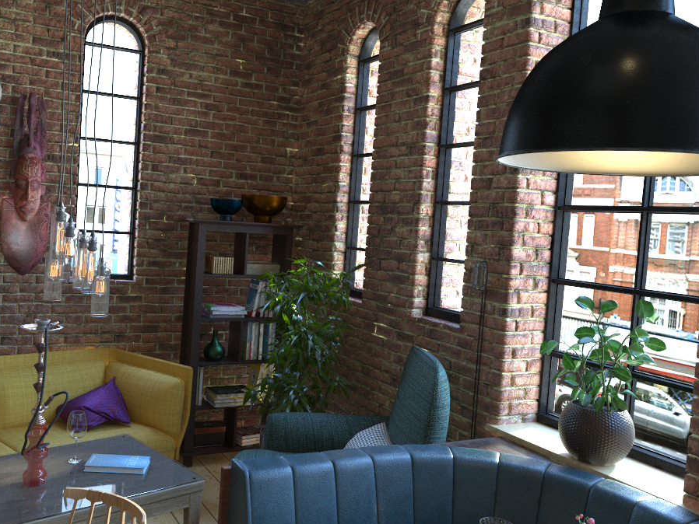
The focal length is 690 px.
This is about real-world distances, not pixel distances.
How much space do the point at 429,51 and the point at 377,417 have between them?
2001 millimetres

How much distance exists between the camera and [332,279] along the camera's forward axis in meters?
4.00

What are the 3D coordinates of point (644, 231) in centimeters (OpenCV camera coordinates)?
(121, -13, 292)

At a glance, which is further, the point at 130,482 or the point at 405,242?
the point at 405,242

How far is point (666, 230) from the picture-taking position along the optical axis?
285 cm

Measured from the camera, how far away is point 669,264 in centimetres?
283

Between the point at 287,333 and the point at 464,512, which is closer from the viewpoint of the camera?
the point at 464,512

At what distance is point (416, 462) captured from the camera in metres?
2.70

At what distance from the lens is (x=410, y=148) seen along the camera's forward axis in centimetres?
386

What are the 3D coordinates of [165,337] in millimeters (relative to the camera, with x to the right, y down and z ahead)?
(-1291, 533, 4744)

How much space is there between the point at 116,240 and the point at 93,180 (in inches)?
17.1

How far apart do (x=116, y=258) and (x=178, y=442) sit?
1.37m

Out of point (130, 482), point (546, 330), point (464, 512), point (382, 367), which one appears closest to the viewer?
point (464, 512)

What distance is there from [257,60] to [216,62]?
1.04 feet

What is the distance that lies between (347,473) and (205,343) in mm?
2573

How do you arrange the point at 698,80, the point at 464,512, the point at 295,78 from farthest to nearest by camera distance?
the point at 295,78
the point at 464,512
the point at 698,80

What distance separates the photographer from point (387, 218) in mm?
4041

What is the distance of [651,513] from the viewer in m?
2.36

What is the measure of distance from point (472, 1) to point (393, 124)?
2.57 feet

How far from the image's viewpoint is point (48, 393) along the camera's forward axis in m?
4.05

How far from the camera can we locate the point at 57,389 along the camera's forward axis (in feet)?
13.5

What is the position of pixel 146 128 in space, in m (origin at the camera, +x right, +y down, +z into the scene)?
(-1.38, -0.91, 4.56)
